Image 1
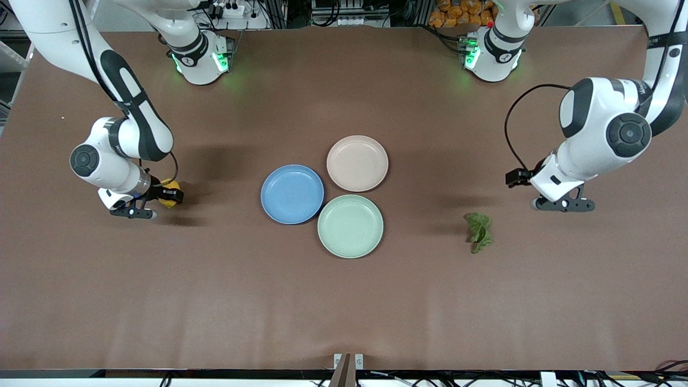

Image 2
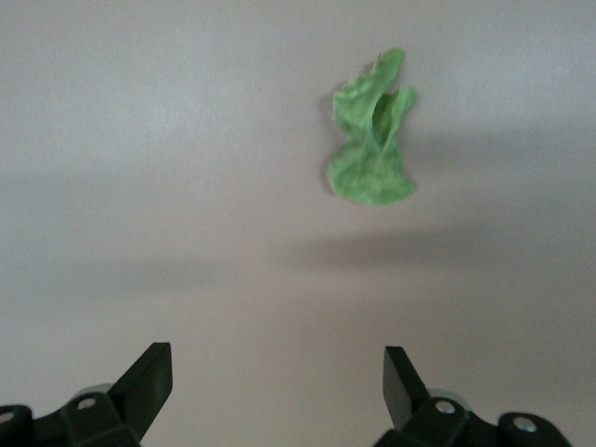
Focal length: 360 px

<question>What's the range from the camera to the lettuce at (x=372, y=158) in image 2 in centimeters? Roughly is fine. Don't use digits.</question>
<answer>twenty-nine centimetres</answer>
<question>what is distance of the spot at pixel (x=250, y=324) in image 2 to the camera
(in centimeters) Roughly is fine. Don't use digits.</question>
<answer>thirty-seven centimetres</answer>
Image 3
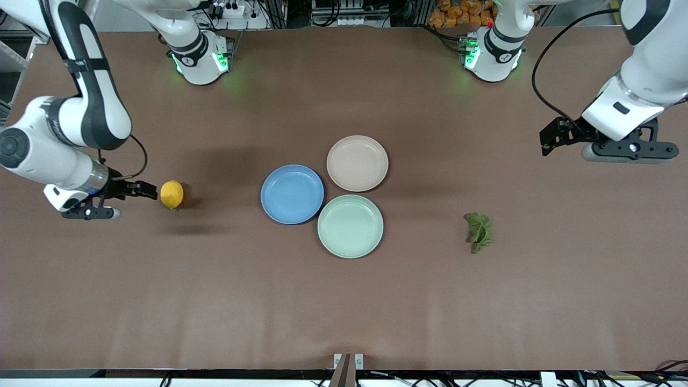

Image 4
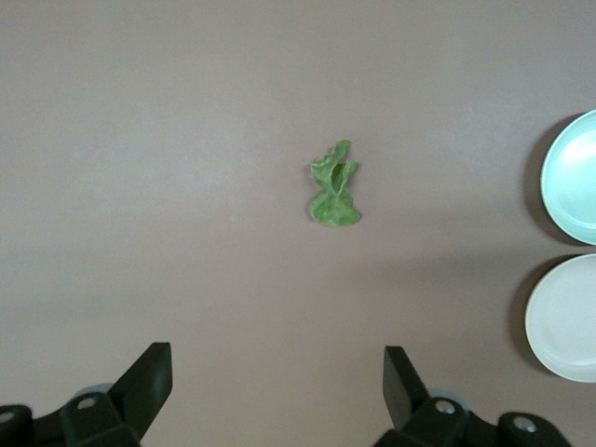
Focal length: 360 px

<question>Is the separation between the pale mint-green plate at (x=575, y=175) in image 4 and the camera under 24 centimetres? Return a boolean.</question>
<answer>false</answer>
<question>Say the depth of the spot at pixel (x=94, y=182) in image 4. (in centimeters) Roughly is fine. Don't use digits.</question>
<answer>fifty-six centimetres</answer>
